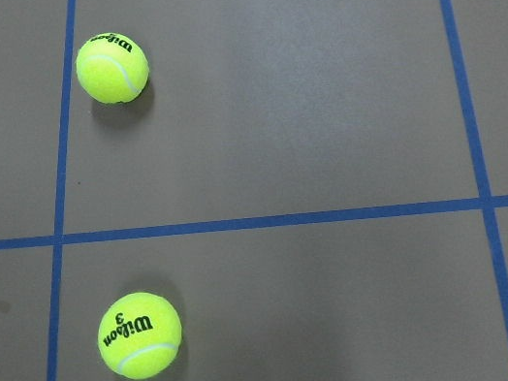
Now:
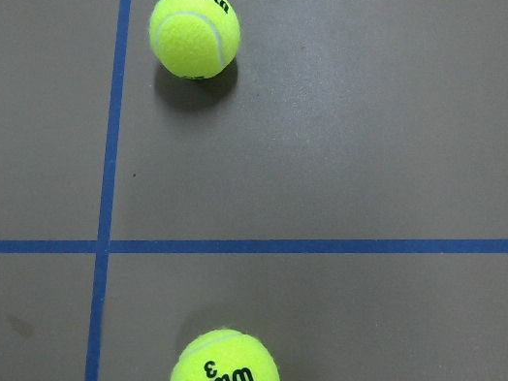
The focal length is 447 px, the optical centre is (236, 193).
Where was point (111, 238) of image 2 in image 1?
[64, 232]
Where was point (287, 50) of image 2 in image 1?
[192, 73]
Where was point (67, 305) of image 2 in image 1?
[33, 286]
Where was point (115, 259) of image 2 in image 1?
[67, 248]
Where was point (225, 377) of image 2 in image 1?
[129, 323]
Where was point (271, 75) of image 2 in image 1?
[180, 94]
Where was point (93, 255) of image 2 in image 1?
[51, 247]
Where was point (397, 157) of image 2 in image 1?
[279, 150]
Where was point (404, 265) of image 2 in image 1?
[285, 235]
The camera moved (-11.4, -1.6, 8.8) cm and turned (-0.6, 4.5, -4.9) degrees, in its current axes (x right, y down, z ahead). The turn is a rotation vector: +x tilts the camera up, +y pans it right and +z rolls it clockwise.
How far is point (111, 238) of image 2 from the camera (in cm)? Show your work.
In image 1: (64, 232)
Lens distortion: small
Corrected for the turn = (64, 232) rotated by (0.6, -4.5, 4.9) degrees = (20, 212)
Parallax in x = 20 - 111 = -91 px
Pixels from centre = 20 - 236 = -216 px
Depth = (focal length * move right - pixels from centre * move ahead) / parallax = (447 * (-11.4) - (-216) * 8.8) / (-91) = (-5095.8 - (-1900.8)) / (-91) = -3195 / (-91) = 35.1 cm
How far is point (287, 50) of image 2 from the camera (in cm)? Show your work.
In image 1: (192, 73)
Lens distortion: small
Corrected for the turn = (192, 73) rotated by (0.6, -4.5, 4.9) degrees = (167, 62)
Parallax in x = 167 - 287 = -120 px
Pixels from centre = 167 - 236 = -69 px
Depth = (focal length * move right - pixels from centre * move ahead) / parallax = (447 * (-11.4) - (-69) * 8.8) / (-120) = (-5095.8 - (-607.2)) / (-120) = -4488.6 / (-120) = 37.4 cm
